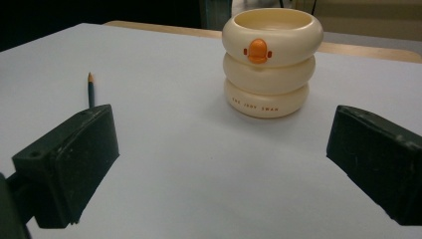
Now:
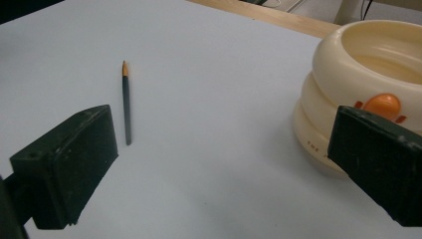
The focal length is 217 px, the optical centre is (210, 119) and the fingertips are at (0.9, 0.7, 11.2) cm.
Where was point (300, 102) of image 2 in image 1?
[226, 78]
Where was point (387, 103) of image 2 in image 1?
[260, 44]
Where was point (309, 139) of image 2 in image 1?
[232, 97]
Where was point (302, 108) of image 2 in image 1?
[227, 78]
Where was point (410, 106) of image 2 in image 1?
[273, 44]
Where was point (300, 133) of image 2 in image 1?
[228, 96]
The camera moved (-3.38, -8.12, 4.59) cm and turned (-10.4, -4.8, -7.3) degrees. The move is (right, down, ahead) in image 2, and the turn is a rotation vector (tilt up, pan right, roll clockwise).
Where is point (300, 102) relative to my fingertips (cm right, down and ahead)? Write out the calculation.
Match in image 1: (226, 78)
Lens distortion: small
With the camera's turn undone = (226, 78) rotated by (10.4, 4.8, 7.3) degrees = (254, 38)
Parallax in y = 38 − 102 = -64 px
Pixels from centre = 38 − 119 = -81 px
Depth = (focal length × move down − pixels from centre × move ahead) ÷ parallax = (217 × (-8.12) − (-81) × 4.59) ÷ (-64) = (-1762.04 − (-371.79)) ÷ (-64) = -1390.25 ÷ (-64) = 21.7 cm
Right of the camera = (x − centre x) × depth ÷ focal length = (300 − 210) × 21.7 ÷ 217 = 9.0 cm
Down from the camera = (y − centre y) × depth ÷ focal length = (102 − 119) × 21.7 ÷ 217 = -1.7 cm
From the fingertips = (right, down, depth) − fingertips = (9.0, -1.7, 21.7) − (0.9, 0.7, 11.2) = (8.1, -2.4, 10.5) cm
Is that point where the fingertips would close? no
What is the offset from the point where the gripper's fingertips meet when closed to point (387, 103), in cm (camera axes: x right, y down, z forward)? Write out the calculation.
Match in image 1: (260, 44)
Lens distortion: small
With the camera's turn undone = (260, 44) rotated by (10.4, 4.8, 7.3) degrees = (298, 3)
Parallax in y = 3 − 103 = -100 px
Pixels from centre = 3 − 119 = -116 px
Depth = (focal length × move down − pixels from centre × move ahead) ÷ parallax = (217 × (-8.12) − (-116) × 4.59) ÷ (-100) = (-1762.04 − (-532.44)) ÷ (-100) = -1229.6 ÷ (-100) = 12.3 cm
Right of the camera = (x − centre x) × depth ÷ focal length = (387 − 210) × 12.3 ÷ 217 = 10.0 cm
Down from the camera = (y − centre y) × depth ÷ focal length = (103 − 119) × 12.3 ÷ 217 = -0.9 cm
From the fingertips = (right, down, depth) − fingertips = (10.0, -0.9, 12.3) − (0.9, 0.7, 11.2) = (9.1, -1.6, 1.1) cm
Is that point where the fingertips would close? no
